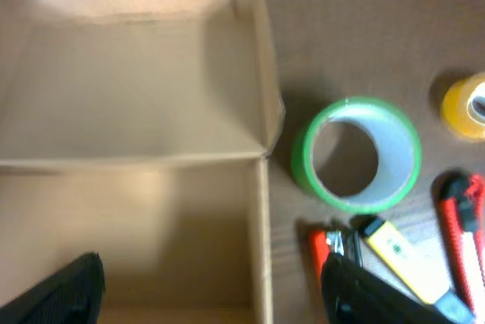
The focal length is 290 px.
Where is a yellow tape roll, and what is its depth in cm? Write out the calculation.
Location: (471, 107)
Edges: (472, 76), (472, 139)
Size in the image = 139 - 76 = 63 px
Physical size ≈ 5.6 cm
Depth = focal length · physical size / size in the image = 290 · 5.6 / 63 = 25.8 cm
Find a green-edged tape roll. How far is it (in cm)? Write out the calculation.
Location: (372, 113)
Edges: (308, 125), (414, 183)
Size in the image = √((414 - 308)² + (183 - 125)²) = 121 px
Physical size ≈ 9.1 cm
Depth = focal length · physical size / size in the image = 290 · 9.1 / 121 = 21.8 cm
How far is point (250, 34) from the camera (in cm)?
22.0
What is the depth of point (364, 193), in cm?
26.5
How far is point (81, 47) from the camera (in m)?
0.229
